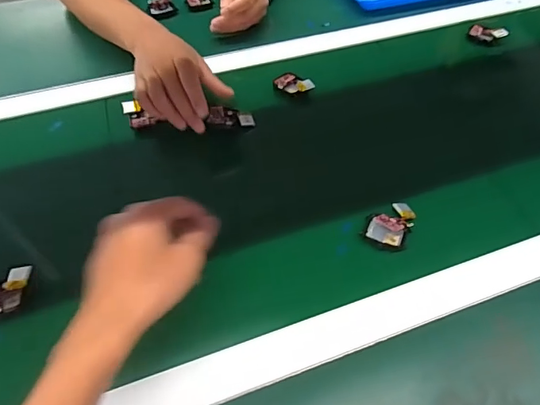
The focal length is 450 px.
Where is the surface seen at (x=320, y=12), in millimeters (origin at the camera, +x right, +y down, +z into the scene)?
(91, -329, 756)

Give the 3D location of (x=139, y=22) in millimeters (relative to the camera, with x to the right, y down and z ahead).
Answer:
(-168, -241, 613)

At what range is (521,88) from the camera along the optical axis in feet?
4.631

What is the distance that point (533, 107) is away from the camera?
1.407 metres

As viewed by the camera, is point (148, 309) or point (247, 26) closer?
point (148, 309)

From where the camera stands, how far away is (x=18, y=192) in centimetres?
72.3

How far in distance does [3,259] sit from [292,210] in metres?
0.465

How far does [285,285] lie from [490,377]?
9.48 inches

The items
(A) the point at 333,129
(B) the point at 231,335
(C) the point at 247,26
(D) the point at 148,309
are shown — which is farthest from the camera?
(A) the point at 333,129

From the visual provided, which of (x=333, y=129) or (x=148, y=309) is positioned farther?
(x=333, y=129)

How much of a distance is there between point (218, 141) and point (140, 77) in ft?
0.499

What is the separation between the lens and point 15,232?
75.7 cm

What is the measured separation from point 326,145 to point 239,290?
35.9 centimetres

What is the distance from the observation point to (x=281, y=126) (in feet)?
2.385

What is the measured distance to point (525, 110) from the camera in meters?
1.415

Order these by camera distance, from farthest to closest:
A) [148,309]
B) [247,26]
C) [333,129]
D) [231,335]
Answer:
1. [333,129]
2. [247,26]
3. [231,335]
4. [148,309]

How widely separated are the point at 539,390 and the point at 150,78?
512 millimetres

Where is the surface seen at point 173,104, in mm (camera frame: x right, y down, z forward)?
(-111, -118, 547)

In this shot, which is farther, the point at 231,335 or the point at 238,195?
the point at 238,195

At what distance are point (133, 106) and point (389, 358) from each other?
0.439 metres

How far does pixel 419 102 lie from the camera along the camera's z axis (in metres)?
0.833

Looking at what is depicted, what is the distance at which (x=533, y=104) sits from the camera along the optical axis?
1.409m

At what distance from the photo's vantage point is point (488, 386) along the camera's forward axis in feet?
1.142
